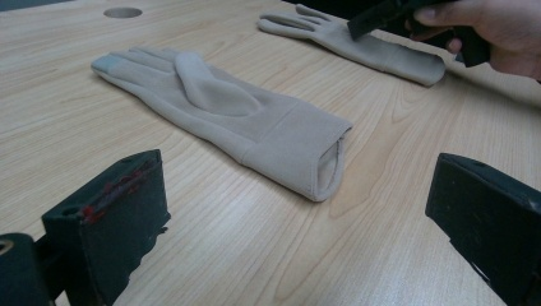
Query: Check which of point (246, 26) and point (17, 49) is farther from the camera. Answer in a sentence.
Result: Point (246, 26) is further away.
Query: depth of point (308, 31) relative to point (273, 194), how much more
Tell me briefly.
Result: Roughly 7.7 inches.
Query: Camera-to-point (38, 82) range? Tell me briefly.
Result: Estimated at 9.5 inches.
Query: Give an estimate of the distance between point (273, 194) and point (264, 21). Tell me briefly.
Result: Approximately 11.8 inches.
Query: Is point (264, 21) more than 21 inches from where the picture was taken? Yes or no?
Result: No
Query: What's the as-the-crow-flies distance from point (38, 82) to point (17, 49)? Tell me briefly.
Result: Roughly 3.3 inches in a straight line.
